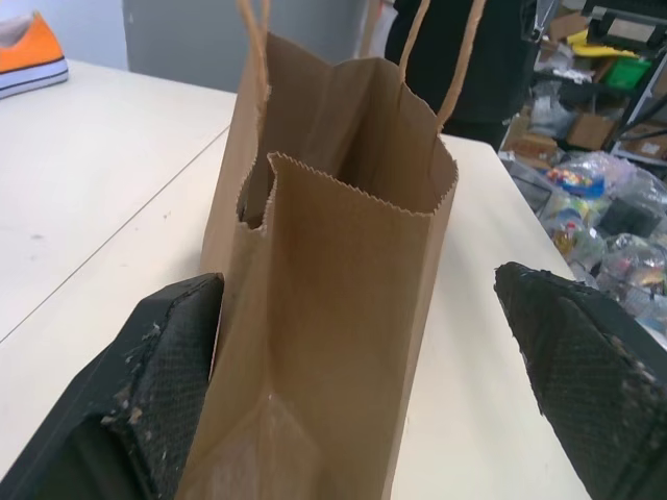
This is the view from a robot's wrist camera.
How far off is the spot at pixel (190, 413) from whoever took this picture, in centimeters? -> 7.4 centimeters.
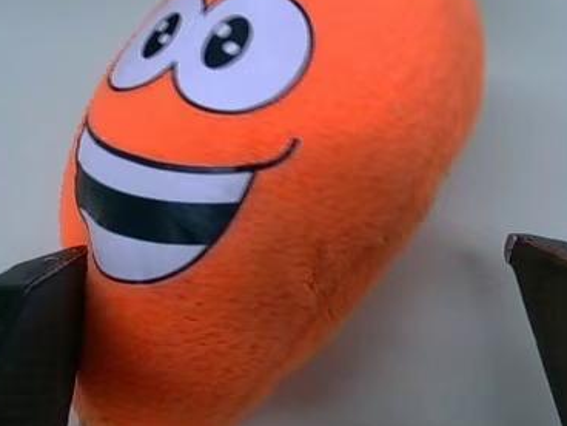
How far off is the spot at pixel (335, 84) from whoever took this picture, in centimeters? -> 8.7 centimeters.
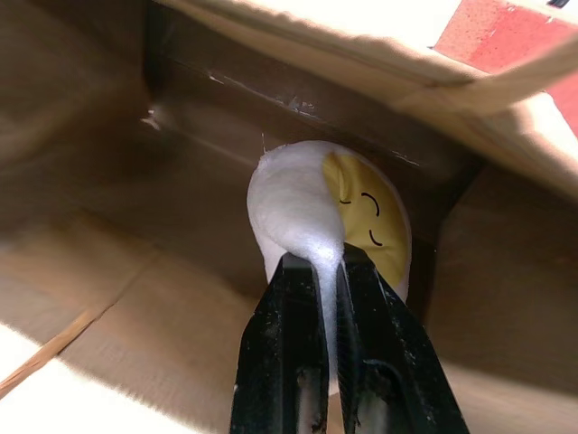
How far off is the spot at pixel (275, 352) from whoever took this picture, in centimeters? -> 6.3 centimeters.
